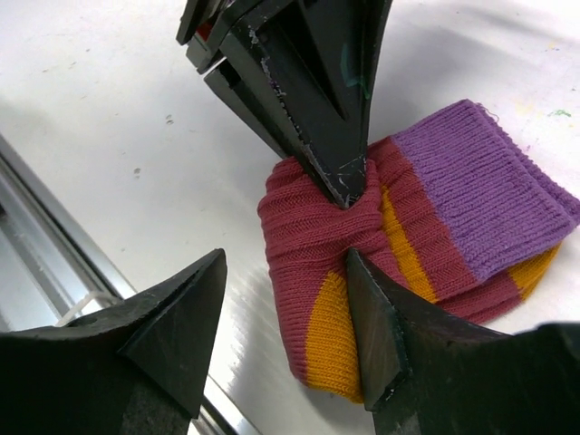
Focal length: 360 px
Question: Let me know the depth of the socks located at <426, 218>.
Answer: 15 cm, roughly.

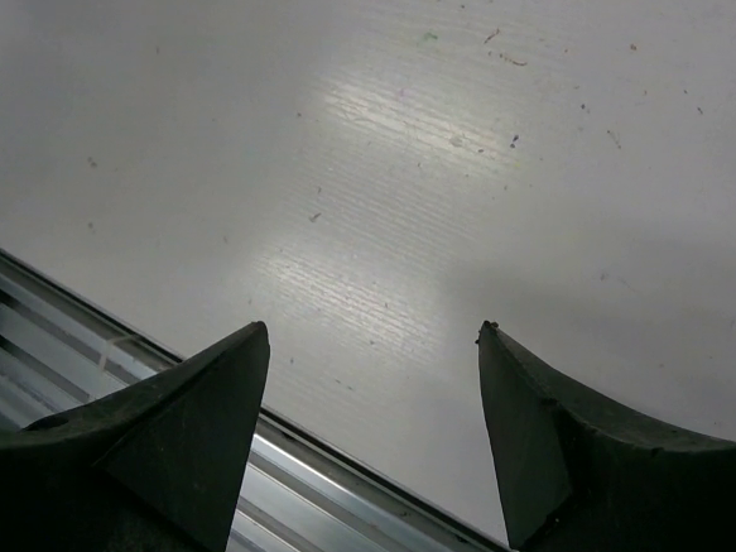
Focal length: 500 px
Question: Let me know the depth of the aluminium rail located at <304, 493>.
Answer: 27 cm, roughly.

